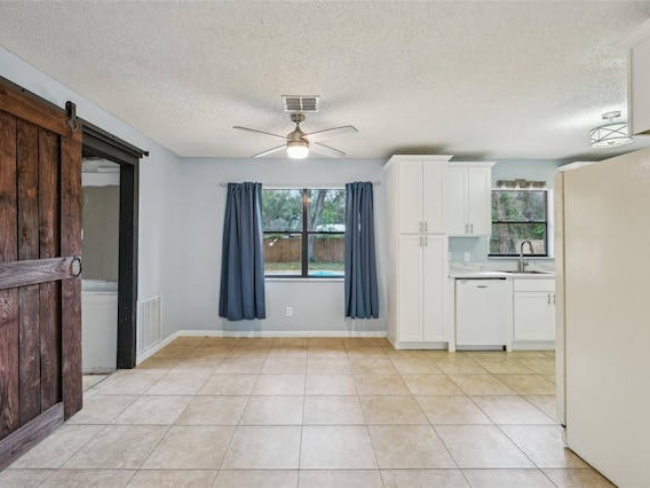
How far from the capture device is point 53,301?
2.29 meters

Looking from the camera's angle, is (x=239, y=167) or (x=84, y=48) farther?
(x=239, y=167)

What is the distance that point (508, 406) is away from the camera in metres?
2.66

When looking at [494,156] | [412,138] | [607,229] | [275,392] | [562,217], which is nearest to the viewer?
[607,229]

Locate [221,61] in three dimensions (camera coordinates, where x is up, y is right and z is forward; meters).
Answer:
(1.16, -0.66, 2.13)

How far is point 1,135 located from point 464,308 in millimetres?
4278

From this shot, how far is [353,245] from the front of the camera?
14.5 feet

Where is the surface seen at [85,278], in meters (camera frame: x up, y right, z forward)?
(-0.37, -2.51, 3.52)

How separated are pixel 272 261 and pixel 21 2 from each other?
11.5 feet

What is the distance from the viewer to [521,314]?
3.99m

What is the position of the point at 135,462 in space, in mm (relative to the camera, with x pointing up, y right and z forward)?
(-1281, -1112, 1974)

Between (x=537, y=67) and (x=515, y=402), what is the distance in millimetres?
2511

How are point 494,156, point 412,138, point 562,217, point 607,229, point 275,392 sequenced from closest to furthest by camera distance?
point 607,229 → point 562,217 → point 275,392 → point 412,138 → point 494,156

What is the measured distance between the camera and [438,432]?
227 centimetres

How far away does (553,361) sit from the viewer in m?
3.65

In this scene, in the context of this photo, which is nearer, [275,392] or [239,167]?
[275,392]

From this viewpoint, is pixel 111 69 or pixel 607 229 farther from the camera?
pixel 111 69

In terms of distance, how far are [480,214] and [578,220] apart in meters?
2.29

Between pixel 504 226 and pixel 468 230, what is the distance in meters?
0.82

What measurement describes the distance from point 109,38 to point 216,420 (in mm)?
2534

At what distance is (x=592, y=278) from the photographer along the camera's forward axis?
1.91 metres

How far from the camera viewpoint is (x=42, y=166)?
2.21 m

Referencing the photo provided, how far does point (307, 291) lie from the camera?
15.0 ft
